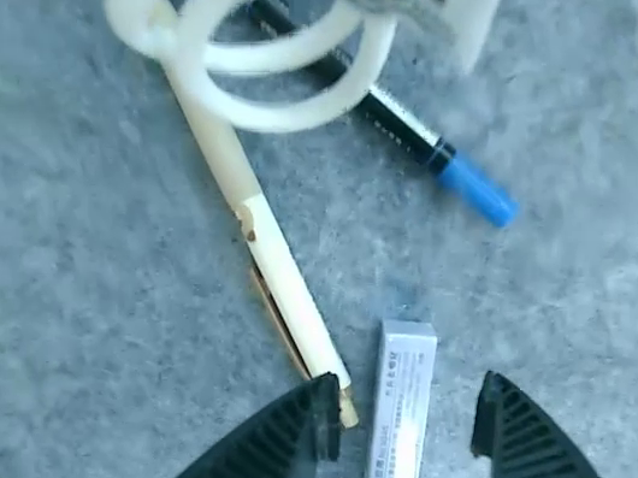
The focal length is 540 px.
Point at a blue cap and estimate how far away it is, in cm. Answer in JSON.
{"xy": [478, 193], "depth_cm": 16.2}
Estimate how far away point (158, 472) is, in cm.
18.5
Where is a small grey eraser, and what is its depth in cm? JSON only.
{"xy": [401, 419], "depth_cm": 16.8}
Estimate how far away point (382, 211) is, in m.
0.171
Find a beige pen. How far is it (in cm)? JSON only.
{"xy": [260, 253], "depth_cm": 16.3}
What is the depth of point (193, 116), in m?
0.159
